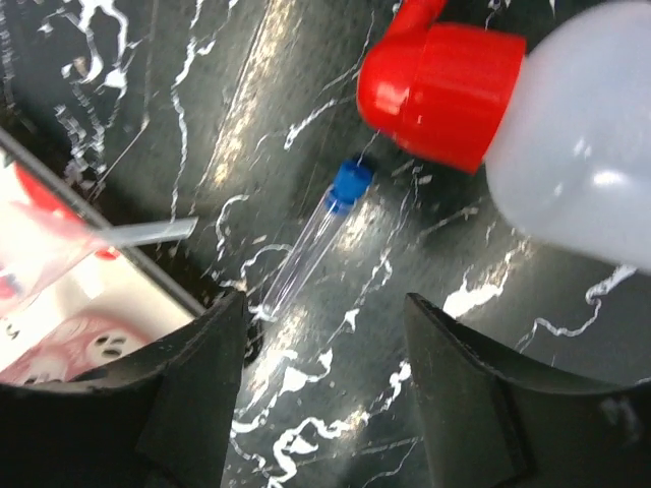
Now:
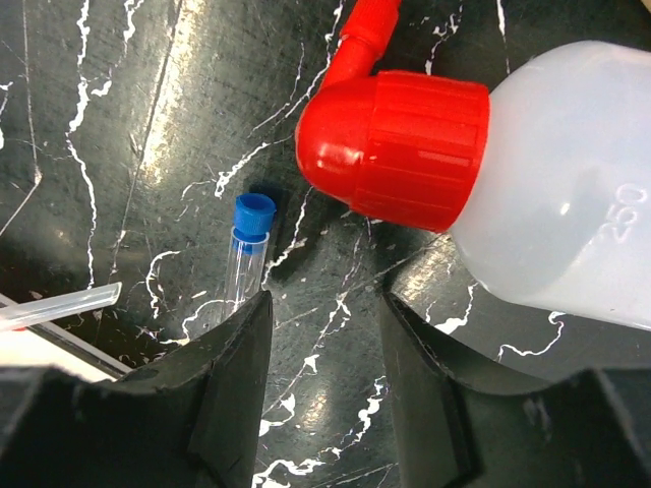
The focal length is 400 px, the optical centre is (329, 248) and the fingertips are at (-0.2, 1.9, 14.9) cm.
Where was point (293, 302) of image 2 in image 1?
[340, 254]
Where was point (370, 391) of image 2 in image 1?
[403, 355]
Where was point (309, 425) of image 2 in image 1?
[342, 385]
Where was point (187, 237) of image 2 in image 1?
[256, 185]
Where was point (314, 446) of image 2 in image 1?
[345, 408]
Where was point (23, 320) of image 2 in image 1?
[115, 243]
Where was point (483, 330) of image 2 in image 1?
[518, 301]
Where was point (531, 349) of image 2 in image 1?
[566, 326]
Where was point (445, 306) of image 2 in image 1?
[482, 271]
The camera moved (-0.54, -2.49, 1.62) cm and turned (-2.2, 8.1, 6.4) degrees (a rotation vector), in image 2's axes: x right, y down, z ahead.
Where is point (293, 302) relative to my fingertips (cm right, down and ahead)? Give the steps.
In image 1: (340, 254)
Lens distortion: small
With the camera's turn undone = (340, 254) rotated by (2.2, -8.1, -6.4) degrees = (283, 241)
Disparity in y = 241 - 302 = -61 px
Pixels from centre = 241 - 248 = -7 px
Depth = (focal length · move down - pixels from centre · move ahead) / disparity = (400 · (-2.49) - (-7) · 1.62) / (-61) = (-996 - (-11.34)) / (-61) = -984.66 / (-61) = 16.1 cm
Right of the camera = (x - centre x) · depth / focal length = (293 - 329) · 16.1 / 400 = -1.4 cm
Down from the camera = (y - centre y) · depth / focal length = (302 - 248) · 16.1 / 400 = 2.2 cm
From the fingertips = (right, down, depth) - fingertips = (-1.4, 2.2, 16.1) - (-0.2, 1.9, 14.9) = (-1.2, 0.3, 1.2) cm
Between the fingers? maybe
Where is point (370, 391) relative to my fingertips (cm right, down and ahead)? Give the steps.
In image 1: (403, 355)
Lens distortion: small
With the camera's turn undone = (403, 355) rotated by (2.2, -8.1, -6.4) degrees = (356, 331)
Disparity in y = 331 - 391 = -60 px
Pixels from centre = 331 - 248 = 83 px
Depth = (focal length · move down - pixels from centre · move ahead) / disparity = (400 · (-2.49) - 83 · 1.62) / (-60) = (-996 - 134.46) / (-60) = -1130.46 / (-60) = 18.8 cm
Right of the camera = (x - centre x) · depth / focal length = (370 - 329) · 18.8 / 400 = 1.9 cm
Down from the camera = (y - centre y) · depth / focal length = (391 - 248) · 18.8 / 400 = 6.7 cm
From the fingertips = (right, down, depth) - fingertips = (1.9, 6.7, 18.8) - (-0.2, 1.9, 14.9) = (2.1, 4.8, 3.9) cm
Between the fingers? no
